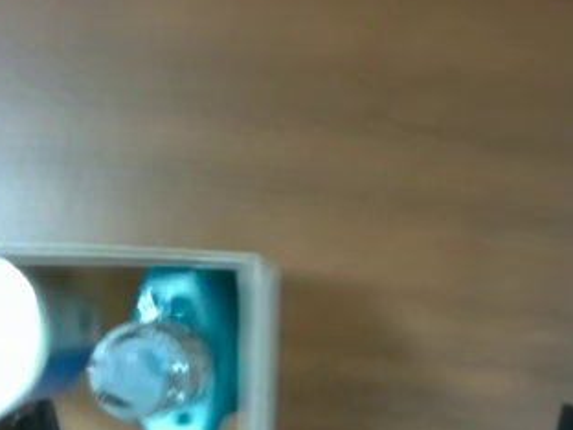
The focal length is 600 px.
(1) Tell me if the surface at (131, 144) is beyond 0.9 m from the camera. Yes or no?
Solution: no
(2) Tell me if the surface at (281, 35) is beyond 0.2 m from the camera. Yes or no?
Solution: yes
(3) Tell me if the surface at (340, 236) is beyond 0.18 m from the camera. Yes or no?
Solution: yes
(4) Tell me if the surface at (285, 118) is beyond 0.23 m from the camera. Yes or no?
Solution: yes
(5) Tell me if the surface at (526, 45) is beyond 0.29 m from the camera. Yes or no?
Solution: yes
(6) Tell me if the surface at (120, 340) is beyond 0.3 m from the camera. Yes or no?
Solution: no
